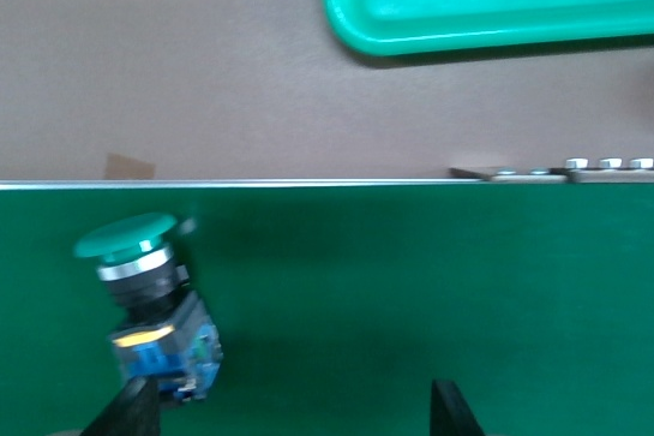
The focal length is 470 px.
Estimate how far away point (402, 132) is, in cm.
26.5
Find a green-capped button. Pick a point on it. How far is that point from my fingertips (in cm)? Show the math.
Where the fingertips would meet: at (298, 391), depth ≈ 16.4 cm
Green-capped button: at (119, 243), depth ≈ 18.2 cm
Forward = object depth − fingertip depth = 18.2 − 16.4 = 1.8 cm
Right of the fingertips ≈ -7.2 cm
Down from the fingertips ≈ -5.1 cm
Total distance = √(forward² + right² + down²) = √(1.8² + (-7.2)² + (-5.1)²) = 9.0 cm
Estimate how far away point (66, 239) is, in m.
0.208
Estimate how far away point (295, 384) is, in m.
0.217
